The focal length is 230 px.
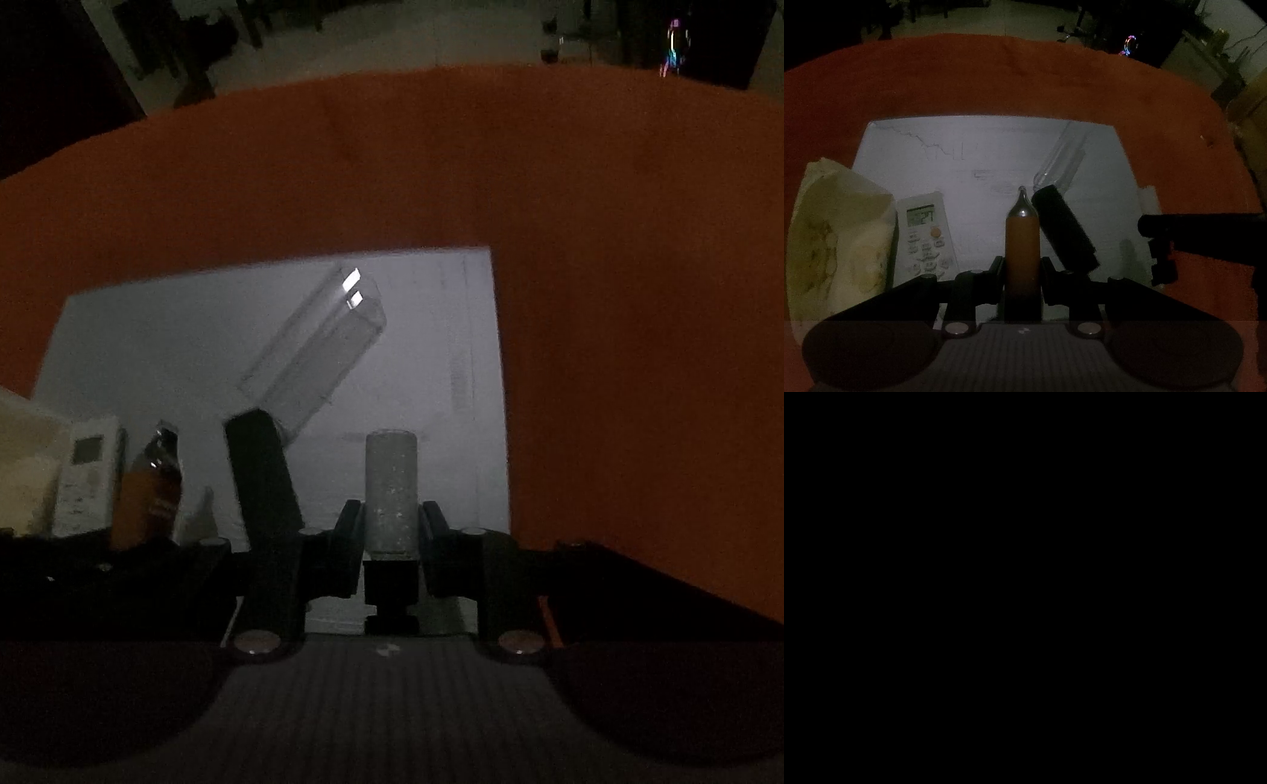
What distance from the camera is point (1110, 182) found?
258 millimetres

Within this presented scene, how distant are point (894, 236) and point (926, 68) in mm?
345

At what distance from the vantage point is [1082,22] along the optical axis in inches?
60.40

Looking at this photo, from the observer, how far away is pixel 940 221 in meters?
0.191

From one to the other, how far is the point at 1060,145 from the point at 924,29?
1.883 meters

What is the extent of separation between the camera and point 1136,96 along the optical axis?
0.411 meters

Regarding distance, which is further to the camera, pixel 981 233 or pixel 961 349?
pixel 981 233

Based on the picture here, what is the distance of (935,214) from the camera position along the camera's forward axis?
19.4cm

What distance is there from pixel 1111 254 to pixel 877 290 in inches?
8.72

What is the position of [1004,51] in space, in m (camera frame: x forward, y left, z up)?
(0.396, 0.040, 0.339)

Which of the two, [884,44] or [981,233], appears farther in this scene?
[884,44]

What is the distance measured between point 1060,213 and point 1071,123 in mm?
150

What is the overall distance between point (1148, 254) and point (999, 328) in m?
0.229

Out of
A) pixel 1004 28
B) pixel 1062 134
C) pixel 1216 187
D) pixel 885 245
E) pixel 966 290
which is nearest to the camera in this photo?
pixel 966 290

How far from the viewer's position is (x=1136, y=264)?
223 millimetres

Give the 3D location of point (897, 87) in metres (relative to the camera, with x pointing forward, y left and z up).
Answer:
(0.314, 0.222, 0.218)

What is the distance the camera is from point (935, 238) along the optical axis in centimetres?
18.3

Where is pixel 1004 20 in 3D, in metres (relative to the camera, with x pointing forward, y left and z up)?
(1.428, 0.164, 1.621)

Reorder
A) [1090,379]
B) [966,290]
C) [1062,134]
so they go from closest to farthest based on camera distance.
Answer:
[1090,379] < [966,290] < [1062,134]

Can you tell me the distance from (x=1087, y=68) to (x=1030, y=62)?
0.436 ft

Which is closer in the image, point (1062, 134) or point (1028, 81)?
point (1062, 134)

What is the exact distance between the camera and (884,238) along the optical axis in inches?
6.57

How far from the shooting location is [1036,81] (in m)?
0.364
